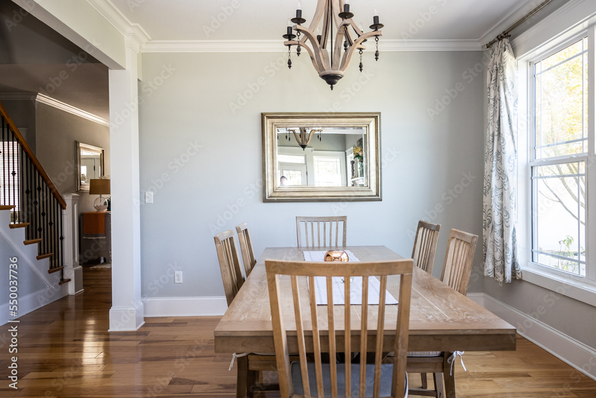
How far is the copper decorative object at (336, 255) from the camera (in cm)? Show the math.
Endpoints: (324, 256), (348, 257)
Real size ≈ 13.2 cm
Size in pixels = √((348 − 324)² + (257 − 256)²) = 24 px
Focal length ≈ 380 px
Depth = focal length × real size ÷ size in pixels = 380 × 13.2 ÷ 24 = 209.0 cm
